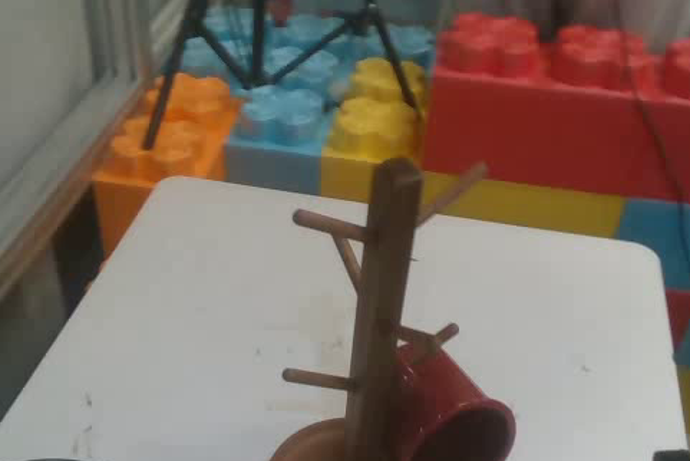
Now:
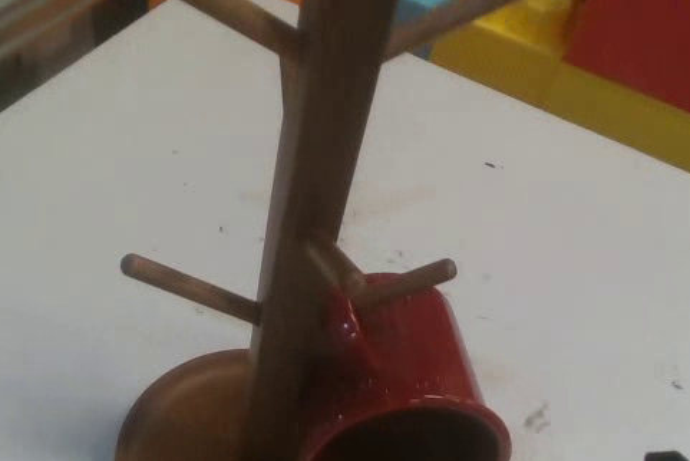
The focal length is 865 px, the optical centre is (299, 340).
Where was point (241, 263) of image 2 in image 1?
[281, 371]
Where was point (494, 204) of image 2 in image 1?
[426, 285]
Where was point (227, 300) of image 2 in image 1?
[339, 382]
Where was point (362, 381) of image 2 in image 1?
[424, 406]
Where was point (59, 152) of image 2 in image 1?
[125, 333]
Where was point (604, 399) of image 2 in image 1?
[546, 390]
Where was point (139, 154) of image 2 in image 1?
[179, 318]
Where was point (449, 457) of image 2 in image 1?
[476, 444]
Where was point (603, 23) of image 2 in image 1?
[442, 138]
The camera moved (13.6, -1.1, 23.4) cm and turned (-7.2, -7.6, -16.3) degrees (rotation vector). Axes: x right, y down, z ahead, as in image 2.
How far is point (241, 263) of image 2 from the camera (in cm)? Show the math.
Match in image 1: (281, 371)
Lens distortion: small
Without the rotation = (281, 371) rotated by (7.2, 7.6, 16.3) degrees = (402, 273)
Parallax in x = 402 - 241 = 161 px
Pixels from centre = 402 - 299 = 103 px
Depth = (focal length * move right - pixels from centre * move ahead) / parallax = (865 * 13.6 - 103 * 23.4) / 161 = (11764 - 2410.2) / 161 = 9353.8 / 161 = 58.1 cm
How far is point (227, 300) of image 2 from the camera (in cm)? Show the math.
Match in image 1: (339, 382)
Lens distortion: small
Without the rotation = (339, 382) rotated by (7.2, 7.6, 16.3) degrees = (456, 300)
Parallax in x = 456 - 227 = 229 px
Pixels from centre = 456 - 299 = 157 px
Depth = (focal length * move right - pixels from centre * move ahead) / parallax = (865 * 13.6 - 157 * 23.4) / 229 = (11764 - 3673.8) / 229 = 8090.2 / 229 = 35.3 cm
